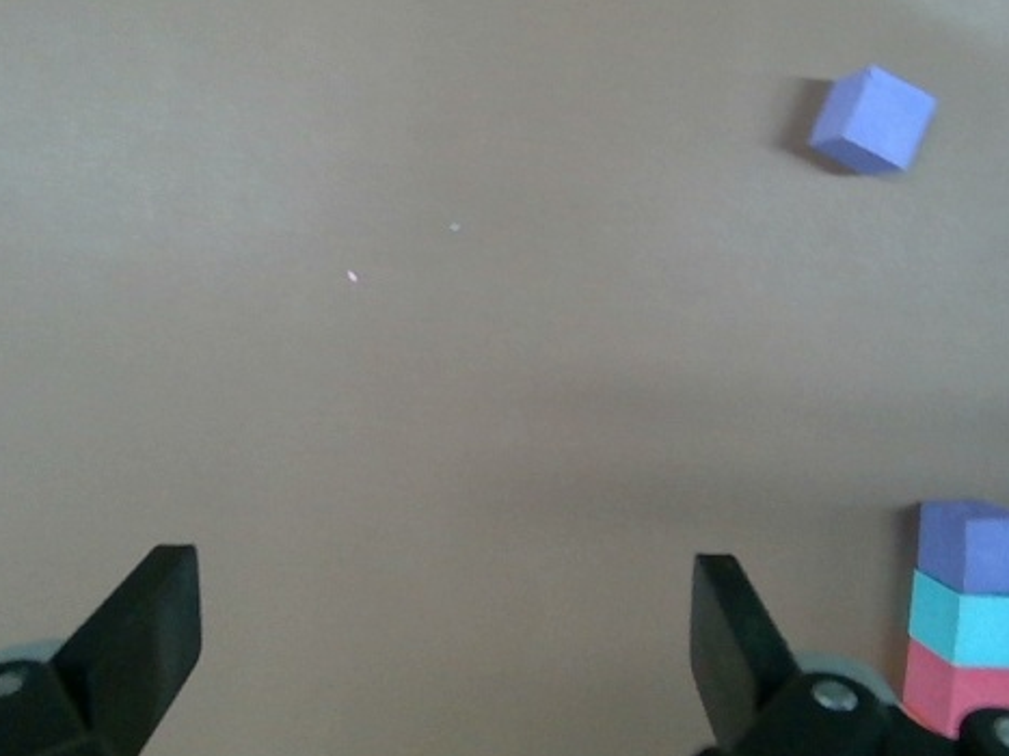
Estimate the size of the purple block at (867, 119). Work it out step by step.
Physical size ≈ 8.1 cm
Opposite edges: (825, 100), (920, 143)
Size in pixels = sqrt((920 - 825)^2 + (143 - 100)^2) = 104 px
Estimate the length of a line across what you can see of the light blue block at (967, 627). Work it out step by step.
Physical size ≈ 5.9 cm
Opposite edges: (958, 666), (975, 594)
Size in pixels = sqrt((975 - 958)^2 + (666 - 594)^2) = 74 px
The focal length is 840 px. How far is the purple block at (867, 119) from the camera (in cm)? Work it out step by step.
Distance from the camera = focal length * physical size / size in pixels = 840 * 8.1 / 104 = 65.4 cm
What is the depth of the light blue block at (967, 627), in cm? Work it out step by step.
Distance from the camera = focal length * physical size / size in pixels = 840 * 5.9 / 74 = 67.0 cm
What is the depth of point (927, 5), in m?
0.715
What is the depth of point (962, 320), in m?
0.725
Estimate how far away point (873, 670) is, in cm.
72.4
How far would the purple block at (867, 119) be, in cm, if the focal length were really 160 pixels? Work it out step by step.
Distance from the camera = focal length * physical size / size in pixels = 160 * 8.1 / 104 = 12.5 cm
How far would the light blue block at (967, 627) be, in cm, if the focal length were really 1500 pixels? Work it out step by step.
Distance from the camera = focal length * physical size / size in pixels = 1500 * 5.9 / 74 = 119.6 cm
